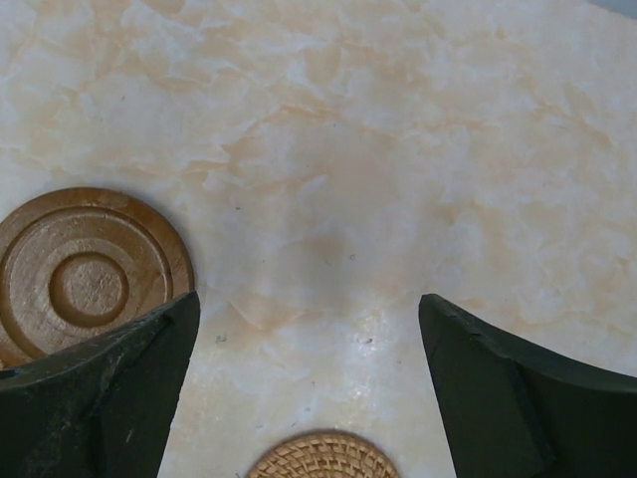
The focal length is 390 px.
how much to nudge the hand left or right for the tan woven round coaster near 317,455
In m, please. Answer: right 0.003
Report the depth value at the tan woven round coaster near 317,455. In m, please. Number only. Answer: 0.226
